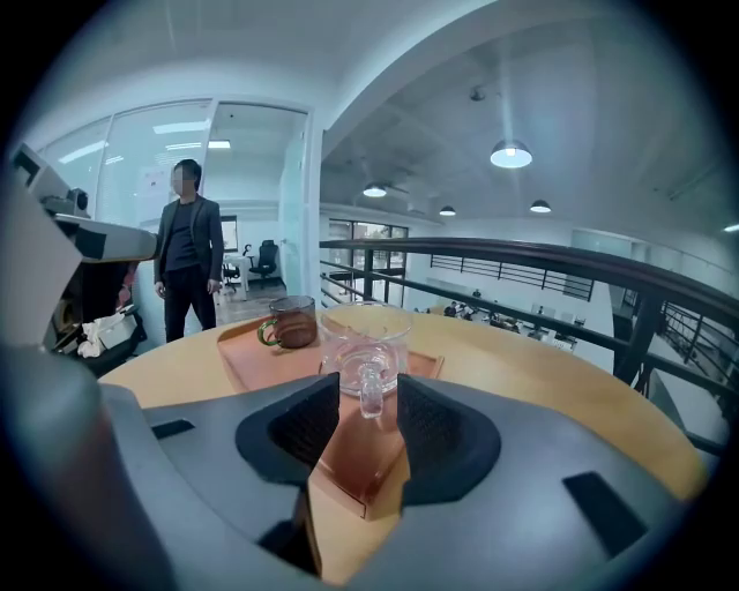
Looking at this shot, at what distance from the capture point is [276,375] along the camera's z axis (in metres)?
0.142

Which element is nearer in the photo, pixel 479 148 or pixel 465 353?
pixel 465 353

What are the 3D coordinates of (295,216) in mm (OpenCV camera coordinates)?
(-759, -775, 1617)

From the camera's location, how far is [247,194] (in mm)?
3184

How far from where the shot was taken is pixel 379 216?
16.992ft

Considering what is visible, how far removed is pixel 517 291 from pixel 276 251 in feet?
22.055

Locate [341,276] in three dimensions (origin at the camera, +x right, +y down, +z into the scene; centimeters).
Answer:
(-86.2, -48.8, 521.7)

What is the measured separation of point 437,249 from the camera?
0.689 metres

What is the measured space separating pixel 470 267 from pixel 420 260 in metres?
1.936

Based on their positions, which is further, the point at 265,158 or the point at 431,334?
the point at 265,158

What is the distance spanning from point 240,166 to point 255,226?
4.777 feet

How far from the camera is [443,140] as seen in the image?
2.718 m

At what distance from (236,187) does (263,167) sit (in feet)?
2.552

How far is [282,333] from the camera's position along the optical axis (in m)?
0.187

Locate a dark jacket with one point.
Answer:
(213,238)

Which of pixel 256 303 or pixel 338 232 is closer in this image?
pixel 256 303

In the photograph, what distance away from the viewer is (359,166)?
3.959 m

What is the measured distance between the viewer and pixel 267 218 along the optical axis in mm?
3751
